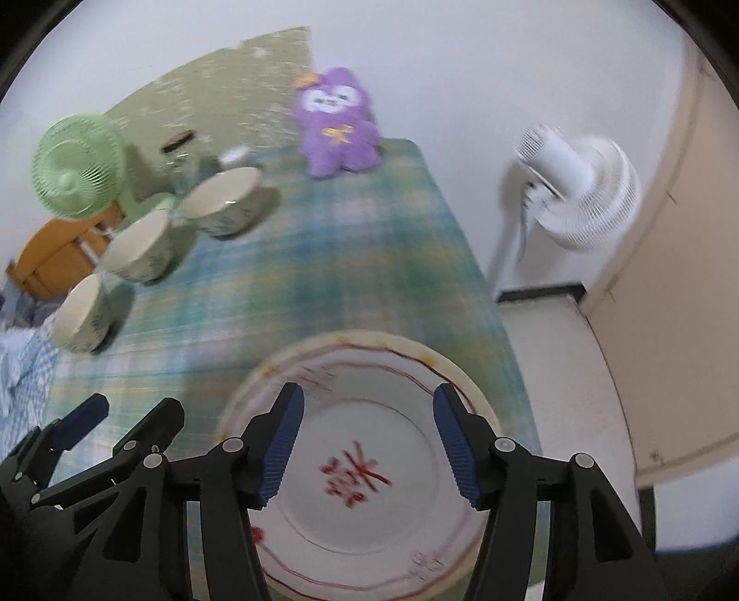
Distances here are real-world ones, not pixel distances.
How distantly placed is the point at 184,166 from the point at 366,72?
37.5cm

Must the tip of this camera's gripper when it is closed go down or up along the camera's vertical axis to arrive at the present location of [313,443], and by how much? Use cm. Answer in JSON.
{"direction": "down", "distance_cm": 5.3}

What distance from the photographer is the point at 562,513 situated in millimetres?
52

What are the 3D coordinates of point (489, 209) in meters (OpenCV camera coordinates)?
(0.337, -0.298, 0.697)

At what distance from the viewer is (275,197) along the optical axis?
41.4 centimetres

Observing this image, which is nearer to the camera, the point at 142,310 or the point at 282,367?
the point at 282,367

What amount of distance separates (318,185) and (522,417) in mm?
421

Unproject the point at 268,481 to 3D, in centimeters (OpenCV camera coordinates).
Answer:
(-2.9, 4.8, 7.0)

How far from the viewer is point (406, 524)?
0.481 ft

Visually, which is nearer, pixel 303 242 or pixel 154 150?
pixel 303 242

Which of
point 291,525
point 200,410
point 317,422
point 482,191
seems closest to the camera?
point 291,525

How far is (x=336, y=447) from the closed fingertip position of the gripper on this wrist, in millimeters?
80

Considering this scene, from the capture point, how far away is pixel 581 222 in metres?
0.410

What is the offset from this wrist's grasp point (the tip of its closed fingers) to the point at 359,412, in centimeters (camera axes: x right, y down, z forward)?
(-0.7, 3.1, 6.6)

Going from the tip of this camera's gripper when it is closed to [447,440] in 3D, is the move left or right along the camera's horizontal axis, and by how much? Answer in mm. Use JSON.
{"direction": "right", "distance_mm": 28}

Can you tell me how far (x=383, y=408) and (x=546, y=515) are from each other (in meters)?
0.170

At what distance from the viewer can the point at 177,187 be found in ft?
1.330

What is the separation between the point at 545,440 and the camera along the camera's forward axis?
0.795m

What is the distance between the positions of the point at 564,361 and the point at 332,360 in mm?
1118

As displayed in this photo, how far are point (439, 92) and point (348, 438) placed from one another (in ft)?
2.009

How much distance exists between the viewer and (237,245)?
1.161ft

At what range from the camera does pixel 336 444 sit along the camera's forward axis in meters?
0.184

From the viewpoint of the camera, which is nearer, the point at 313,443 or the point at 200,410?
the point at 313,443

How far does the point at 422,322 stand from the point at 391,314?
0.031m

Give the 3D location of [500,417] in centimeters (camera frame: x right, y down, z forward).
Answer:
(11.0, 8.3, 20.7)

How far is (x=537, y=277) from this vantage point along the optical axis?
3.257 feet

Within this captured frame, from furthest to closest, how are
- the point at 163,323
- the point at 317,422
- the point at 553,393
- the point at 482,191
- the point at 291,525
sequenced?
the point at 553,393 → the point at 482,191 → the point at 163,323 → the point at 317,422 → the point at 291,525
